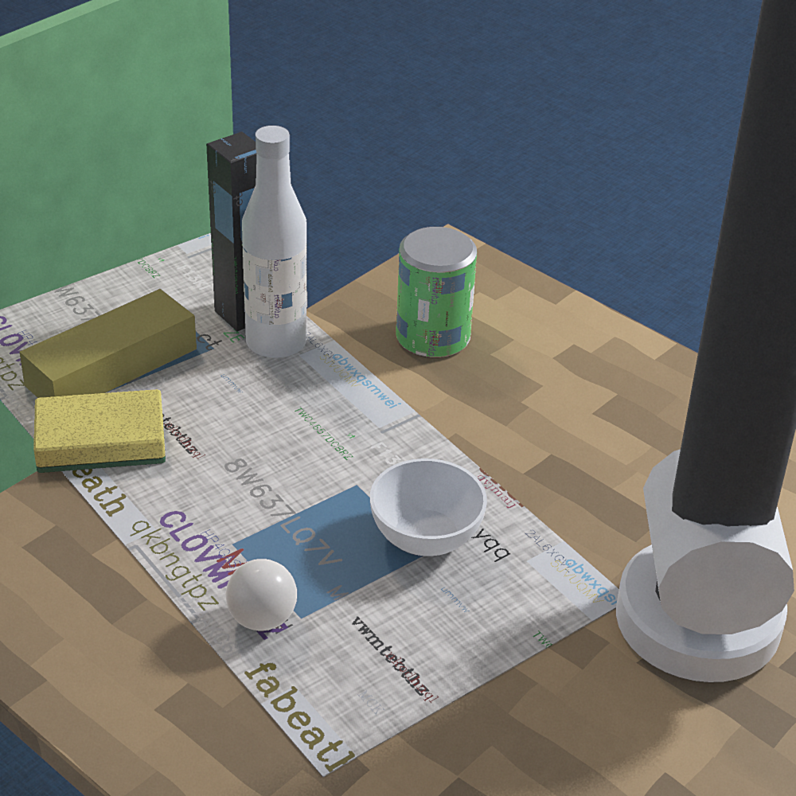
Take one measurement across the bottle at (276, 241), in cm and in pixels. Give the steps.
Physical span ≈ 5.8 cm
Opposite edges: (243, 241), (306, 241)
Span in pixels = 306 - 243 = 63 px
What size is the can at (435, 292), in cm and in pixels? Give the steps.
Physical span ≈ 12.6 cm
Opposite edges: (433, 357), (438, 227)
Span in pixels = sqrt((438 - 433)^2 + (357 - 227)^2) = 130 px
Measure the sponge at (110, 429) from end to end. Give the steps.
Physical span ≈ 11.3 cm
Opposite edges: (34, 435), (163, 426)
Span in pixels = sqrt((163 - 34)^2 + (435 - 426)^2) = 129 px
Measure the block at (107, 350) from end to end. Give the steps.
Physical span ≈ 17.1 cm
Opposite edges: (27, 387), (192, 313)
Span in pixels = sqrt((192 - 27)^2 + (387 - 313)^2) = 181 px
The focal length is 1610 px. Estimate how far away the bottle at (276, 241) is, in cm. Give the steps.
Depth = focal length * physical span / span in pixels = 1610 * 5.8 / 63 = 148.2 cm
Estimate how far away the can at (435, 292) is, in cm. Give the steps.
Depth = focal length * physical span / span in pixels = 1610 * 12.6 / 130 = 156.0 cm
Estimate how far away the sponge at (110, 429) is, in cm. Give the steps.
Depth = focal length * physical span / span in pixels = 1610 * 11.3 / 129 = 141.0 cm
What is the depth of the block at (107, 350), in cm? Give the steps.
Depth = focal length * physical span / span in pixels = 1610 * 17.1 / 181 = 152.1 cm
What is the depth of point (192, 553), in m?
1.353
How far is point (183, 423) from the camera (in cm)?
148.3
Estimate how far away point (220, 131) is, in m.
1.948
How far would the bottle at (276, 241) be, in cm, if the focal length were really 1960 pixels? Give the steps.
Depth = focal length * physical span / span in pixels = 1960 * 5.8 / 63 = 180.4 cm
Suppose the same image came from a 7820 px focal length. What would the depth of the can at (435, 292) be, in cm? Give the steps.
Depth = focal length * physical span / span in pixels = 7820 * 12.6 / 130 = 757.9 cm
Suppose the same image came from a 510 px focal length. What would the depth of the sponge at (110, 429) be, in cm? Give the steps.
Depth = focal length * physical span / span in pixels = 510 * 11.3 / 129 = 44.7 cm
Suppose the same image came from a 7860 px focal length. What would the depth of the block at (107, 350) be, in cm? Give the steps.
Depth = focal length * physical span / span in pixels = 7860 * 17.1 / 181 = 742.6 cm
